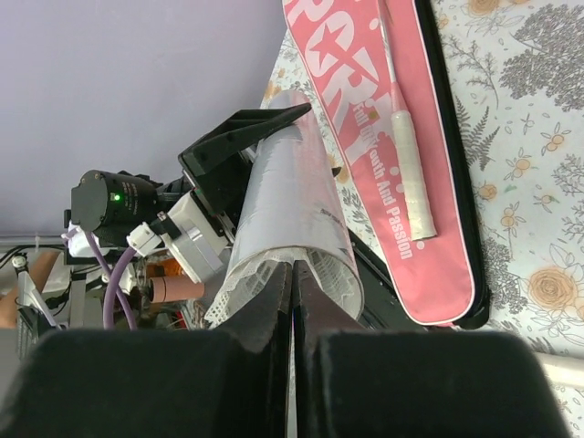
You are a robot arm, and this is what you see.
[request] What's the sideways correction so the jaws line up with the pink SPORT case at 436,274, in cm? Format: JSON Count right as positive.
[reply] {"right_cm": 16.9}
